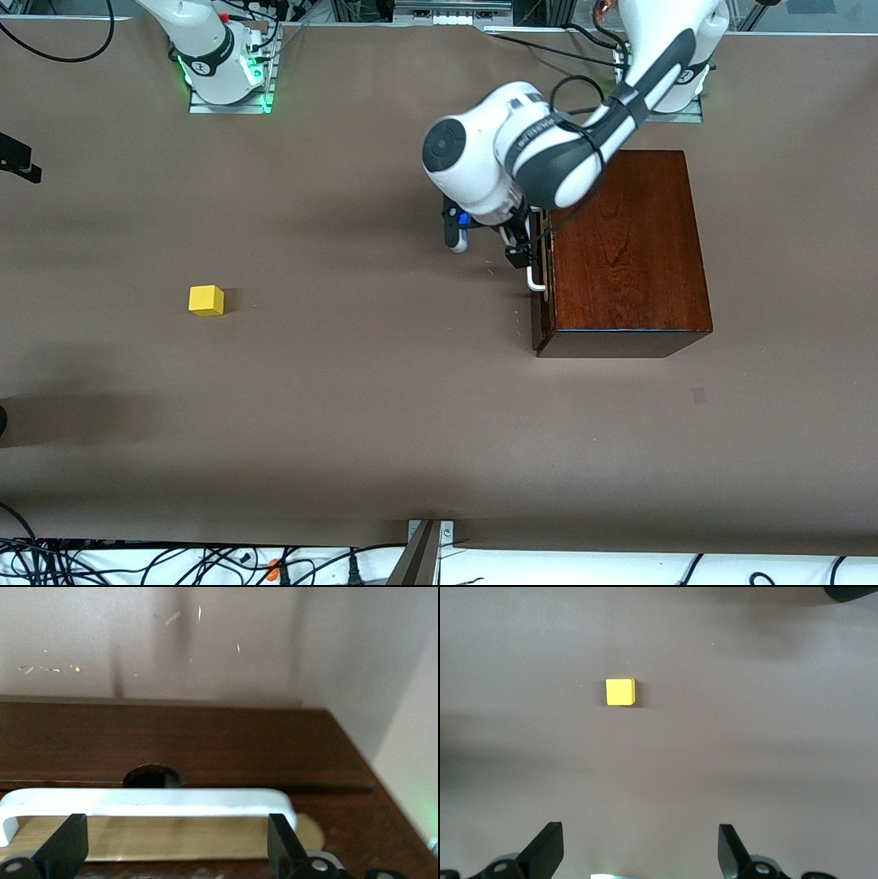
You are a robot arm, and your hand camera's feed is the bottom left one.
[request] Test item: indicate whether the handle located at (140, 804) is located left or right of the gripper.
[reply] Left
